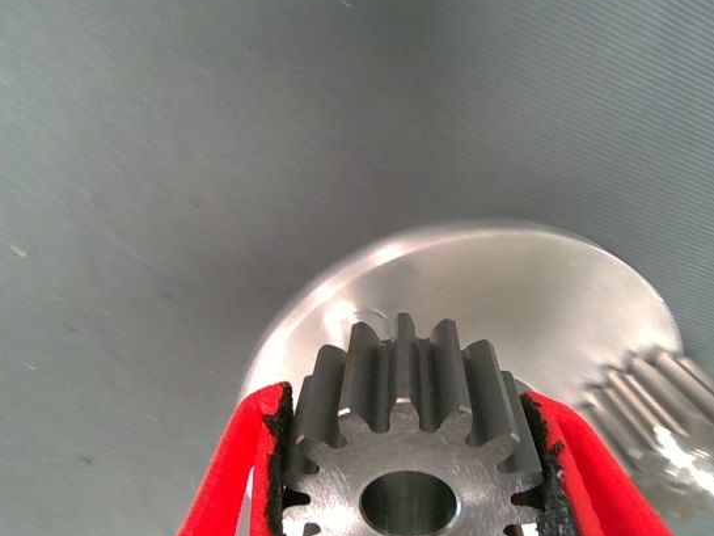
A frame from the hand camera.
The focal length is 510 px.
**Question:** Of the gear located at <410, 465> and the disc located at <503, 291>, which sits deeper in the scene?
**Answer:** the disc

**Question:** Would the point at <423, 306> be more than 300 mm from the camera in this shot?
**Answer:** nope

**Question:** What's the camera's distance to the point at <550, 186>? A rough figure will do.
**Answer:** 13 cm

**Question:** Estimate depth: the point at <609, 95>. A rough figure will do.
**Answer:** 12 cm

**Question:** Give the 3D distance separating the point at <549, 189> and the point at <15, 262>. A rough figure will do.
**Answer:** 13 cm

